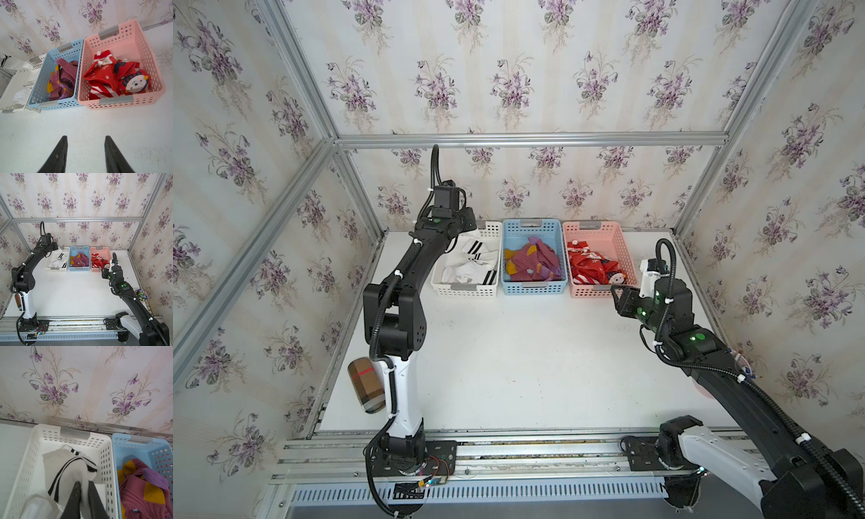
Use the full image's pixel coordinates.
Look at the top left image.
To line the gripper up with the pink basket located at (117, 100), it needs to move 7.7 centimetres right.
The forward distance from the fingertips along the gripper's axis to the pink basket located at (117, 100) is 13.2 centimetres.
